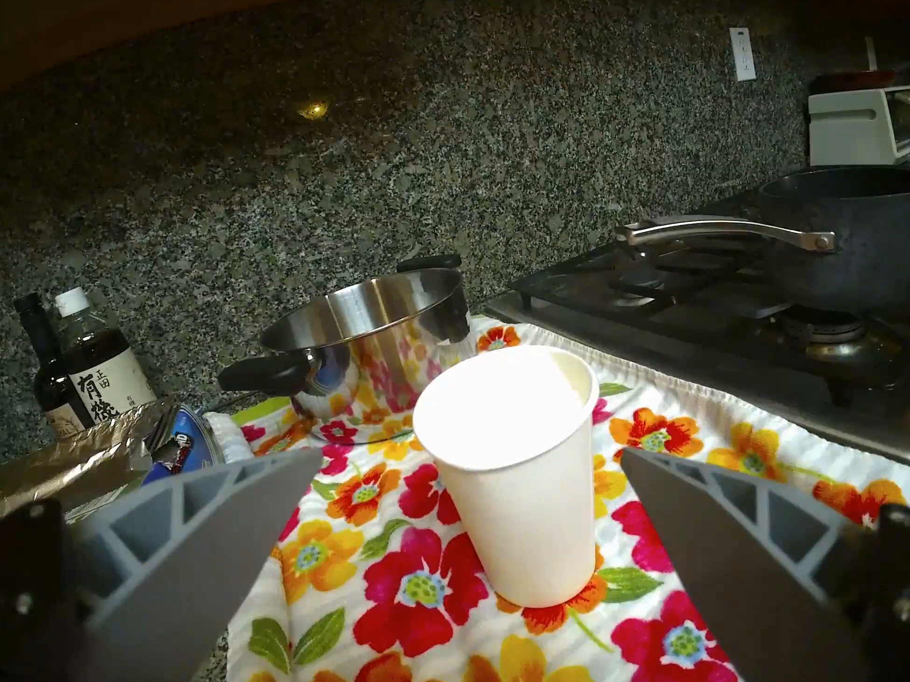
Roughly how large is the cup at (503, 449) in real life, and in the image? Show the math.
Actual size ≈ 12.4 cm
Opposite edges: (501, 596), (506, 348)
Apparent size = √((506 − 501)² + (596 − 348)²) = 248 px
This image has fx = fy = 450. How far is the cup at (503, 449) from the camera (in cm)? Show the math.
Distance = focal length × actual size / apparent size = 450 × 12.4 / 248 = 22.5 cm
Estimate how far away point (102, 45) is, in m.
0.410
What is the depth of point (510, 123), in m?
0.662
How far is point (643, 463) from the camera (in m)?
0.101
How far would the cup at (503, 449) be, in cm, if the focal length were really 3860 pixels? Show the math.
Distance = focal length × actual size / apparent size = 3860 × 12.4 / 248 = 193.0 cm
